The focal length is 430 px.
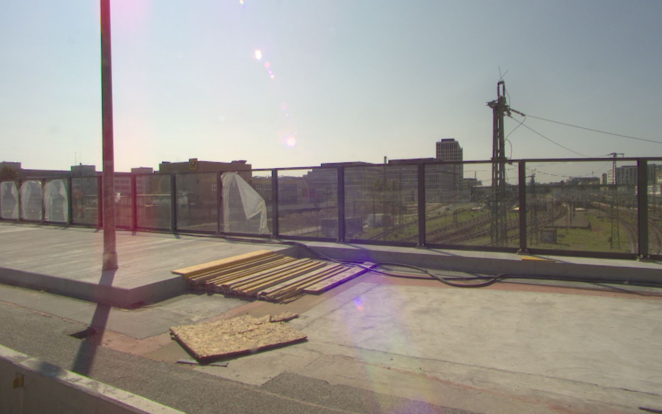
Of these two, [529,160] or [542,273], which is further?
[529,160]

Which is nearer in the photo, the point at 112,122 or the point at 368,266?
the point at 112,122

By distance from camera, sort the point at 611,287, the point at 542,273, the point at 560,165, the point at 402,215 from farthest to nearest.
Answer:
1. the point at 402,215
2. the point at 560,165
3. the point at 542,273
4. the point at 611,287

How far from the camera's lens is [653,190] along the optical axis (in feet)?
26.3

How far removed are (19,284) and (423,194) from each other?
8.05 meters

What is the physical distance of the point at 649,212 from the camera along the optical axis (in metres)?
7.93

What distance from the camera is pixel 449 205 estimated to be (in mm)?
9303

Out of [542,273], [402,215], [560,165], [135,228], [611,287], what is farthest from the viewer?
[135,228]

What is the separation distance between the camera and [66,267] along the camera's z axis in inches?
309

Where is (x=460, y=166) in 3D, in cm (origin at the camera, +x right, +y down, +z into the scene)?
(270, -81, 898)

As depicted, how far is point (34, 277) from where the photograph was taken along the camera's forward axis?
7.48 m

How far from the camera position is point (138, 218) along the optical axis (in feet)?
47.1

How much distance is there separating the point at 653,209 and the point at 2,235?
16855 mm

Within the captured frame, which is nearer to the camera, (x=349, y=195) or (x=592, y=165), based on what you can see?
(x=592, y=165)

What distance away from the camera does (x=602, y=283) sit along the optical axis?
7402mm

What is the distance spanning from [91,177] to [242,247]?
9.15 metres

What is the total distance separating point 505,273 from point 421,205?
2195 mm

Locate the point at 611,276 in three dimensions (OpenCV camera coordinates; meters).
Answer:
(4.81, 1.14, 7.55)

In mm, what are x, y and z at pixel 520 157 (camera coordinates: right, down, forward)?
(3831, -960, 8776)

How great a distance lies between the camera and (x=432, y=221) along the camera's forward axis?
938 centimetres

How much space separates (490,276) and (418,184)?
2474 mm

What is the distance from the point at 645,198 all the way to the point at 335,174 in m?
6.16

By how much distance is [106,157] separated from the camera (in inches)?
297
